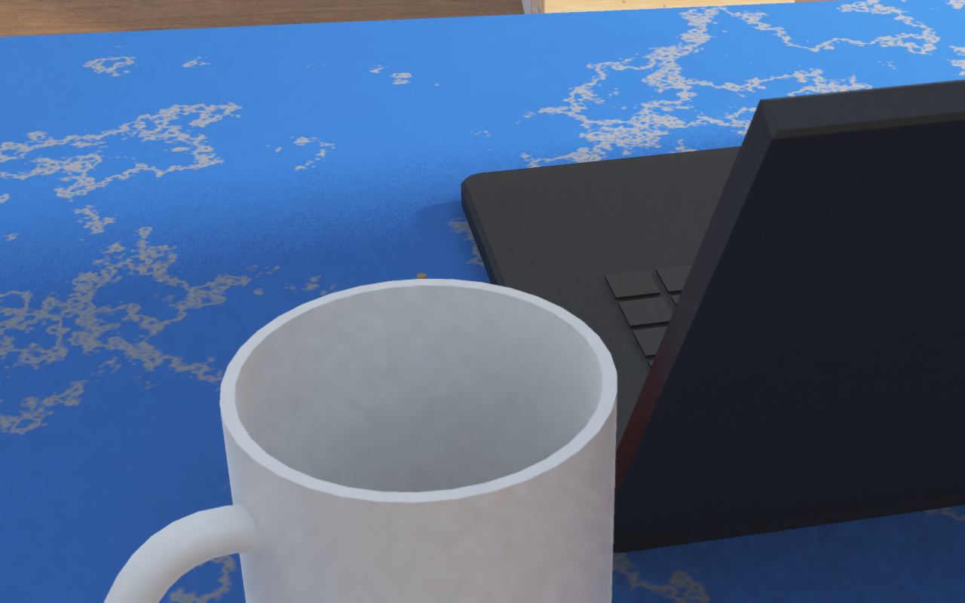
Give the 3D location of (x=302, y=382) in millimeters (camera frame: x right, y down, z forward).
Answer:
(-41, 19, 357)

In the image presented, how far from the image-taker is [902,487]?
0.442 m

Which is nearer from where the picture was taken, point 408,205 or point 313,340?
point 313,340

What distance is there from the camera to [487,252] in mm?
580

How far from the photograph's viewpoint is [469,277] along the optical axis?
0.585 m

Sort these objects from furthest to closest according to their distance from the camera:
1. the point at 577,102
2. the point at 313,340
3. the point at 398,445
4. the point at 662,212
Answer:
the point at 577,102, the point at 662,212, the point at 398,445, the point at 313,340

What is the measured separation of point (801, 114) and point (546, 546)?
10.1 centimetres

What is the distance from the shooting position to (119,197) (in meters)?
0.648

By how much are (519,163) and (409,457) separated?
0.302 meters

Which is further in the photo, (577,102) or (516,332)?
(577,102)

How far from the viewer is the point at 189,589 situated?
1.442 ft

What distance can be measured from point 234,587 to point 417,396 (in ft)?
0.337

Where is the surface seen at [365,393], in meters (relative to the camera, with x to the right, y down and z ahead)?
(-0.028, 0.022, 0.370)

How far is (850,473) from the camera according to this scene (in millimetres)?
423

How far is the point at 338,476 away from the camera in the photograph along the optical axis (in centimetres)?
37.8

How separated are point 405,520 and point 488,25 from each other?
1.787 feet

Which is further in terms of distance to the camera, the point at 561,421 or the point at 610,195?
the point at 610,195

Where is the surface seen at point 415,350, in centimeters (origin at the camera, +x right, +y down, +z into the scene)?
(-1.6, 1.1, 36.8)

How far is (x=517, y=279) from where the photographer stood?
559mm

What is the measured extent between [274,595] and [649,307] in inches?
9.75

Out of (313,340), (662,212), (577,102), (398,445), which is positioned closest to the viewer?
(313,340)

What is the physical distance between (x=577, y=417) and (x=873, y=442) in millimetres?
96

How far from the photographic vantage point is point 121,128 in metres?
0.707
